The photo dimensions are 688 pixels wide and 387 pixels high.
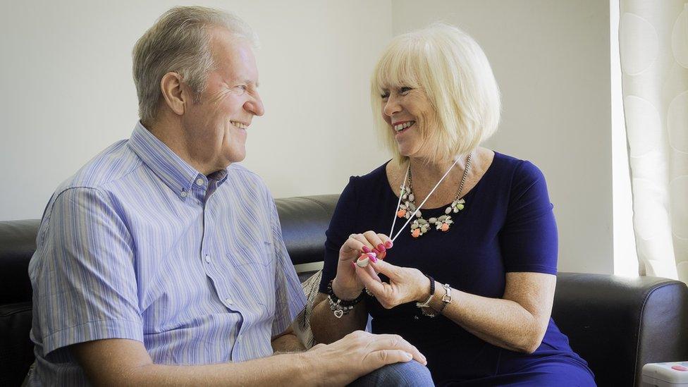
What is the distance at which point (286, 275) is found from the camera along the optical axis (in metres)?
1.68

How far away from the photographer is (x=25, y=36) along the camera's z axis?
2080 millimetres

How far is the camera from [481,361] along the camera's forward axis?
156 cm

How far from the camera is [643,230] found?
2053 mm

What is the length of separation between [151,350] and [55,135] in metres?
1.12

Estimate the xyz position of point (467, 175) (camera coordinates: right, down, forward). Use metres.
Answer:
(0.31, -0.05, 1.70)

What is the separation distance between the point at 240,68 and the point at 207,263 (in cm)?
44

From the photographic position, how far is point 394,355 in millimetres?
1170

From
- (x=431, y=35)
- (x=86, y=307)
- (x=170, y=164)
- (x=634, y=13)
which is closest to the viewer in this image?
(x=86, y=307)

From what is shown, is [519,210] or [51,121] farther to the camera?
[51,121]

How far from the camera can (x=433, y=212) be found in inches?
65.9

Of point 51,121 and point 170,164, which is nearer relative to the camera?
point 170,164

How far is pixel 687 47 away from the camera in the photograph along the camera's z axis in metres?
1.93

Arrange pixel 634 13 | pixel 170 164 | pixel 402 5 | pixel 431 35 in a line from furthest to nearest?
pixel 402 5
pixel 634 13
pixel 431 35
pixel 170 164

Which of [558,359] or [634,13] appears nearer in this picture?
[558,359]

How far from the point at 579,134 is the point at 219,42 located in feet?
4.68

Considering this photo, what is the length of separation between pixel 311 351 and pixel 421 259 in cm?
49

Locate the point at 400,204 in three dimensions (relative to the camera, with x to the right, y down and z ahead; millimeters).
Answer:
(146, 29, 1726)

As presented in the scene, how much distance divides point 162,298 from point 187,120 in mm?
387

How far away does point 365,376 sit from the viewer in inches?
46.9

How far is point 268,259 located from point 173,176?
0.34m

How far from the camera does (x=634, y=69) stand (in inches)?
80.4

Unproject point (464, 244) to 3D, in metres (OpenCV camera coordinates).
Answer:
(0.29, 0.12, 1.60)
